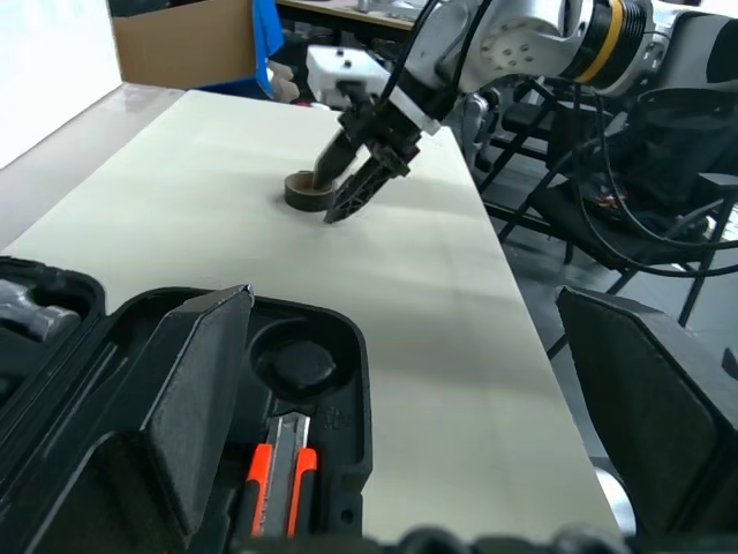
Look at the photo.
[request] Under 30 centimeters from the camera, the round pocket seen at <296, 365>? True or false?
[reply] True
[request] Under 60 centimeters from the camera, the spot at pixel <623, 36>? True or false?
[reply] True
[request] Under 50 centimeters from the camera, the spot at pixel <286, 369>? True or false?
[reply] True
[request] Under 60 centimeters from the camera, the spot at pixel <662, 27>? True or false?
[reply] True
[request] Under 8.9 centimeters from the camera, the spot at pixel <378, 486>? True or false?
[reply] False
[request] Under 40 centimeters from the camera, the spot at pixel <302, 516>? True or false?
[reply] True
